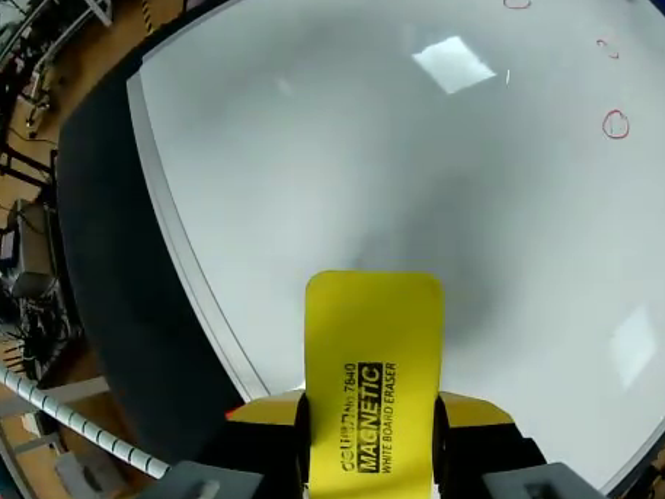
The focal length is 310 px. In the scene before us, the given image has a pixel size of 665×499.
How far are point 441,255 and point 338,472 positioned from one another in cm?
12.6

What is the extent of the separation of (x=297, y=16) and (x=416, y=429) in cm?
30.1

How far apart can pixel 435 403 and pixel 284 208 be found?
0.448 feet

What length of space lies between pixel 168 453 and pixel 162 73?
12.66 inches

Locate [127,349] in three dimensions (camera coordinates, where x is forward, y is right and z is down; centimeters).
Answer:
(18.5, -15.8, 7.2)

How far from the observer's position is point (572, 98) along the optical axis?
6.72 inches

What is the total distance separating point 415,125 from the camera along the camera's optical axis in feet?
0.595

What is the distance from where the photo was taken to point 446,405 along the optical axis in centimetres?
8.4

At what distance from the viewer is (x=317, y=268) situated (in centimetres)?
17.4

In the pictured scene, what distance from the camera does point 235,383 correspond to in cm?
17.0

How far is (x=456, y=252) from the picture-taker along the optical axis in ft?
0.544

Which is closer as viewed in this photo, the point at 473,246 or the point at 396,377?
the point at 396,377

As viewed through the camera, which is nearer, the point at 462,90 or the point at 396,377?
the point at 396,377

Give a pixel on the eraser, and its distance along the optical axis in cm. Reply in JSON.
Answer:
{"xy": [374, 345], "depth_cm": 9.3}

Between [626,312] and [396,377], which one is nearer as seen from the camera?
[396,377]

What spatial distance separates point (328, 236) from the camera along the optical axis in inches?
6.96

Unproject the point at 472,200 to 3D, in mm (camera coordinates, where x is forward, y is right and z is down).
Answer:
(169, 83, -31)

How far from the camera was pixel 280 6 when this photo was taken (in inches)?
8.65
